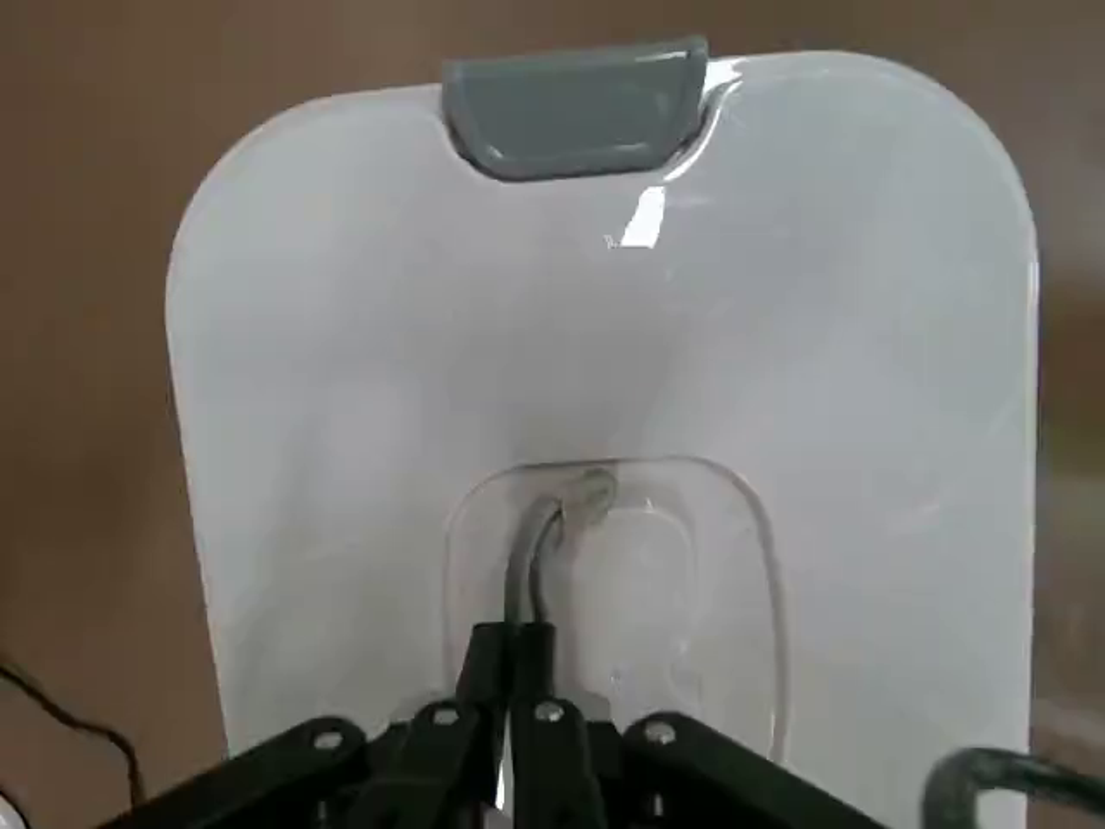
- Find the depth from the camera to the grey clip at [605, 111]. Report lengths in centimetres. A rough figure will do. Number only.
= 15
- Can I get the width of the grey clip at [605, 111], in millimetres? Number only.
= 27
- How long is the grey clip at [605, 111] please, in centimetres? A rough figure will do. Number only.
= 6
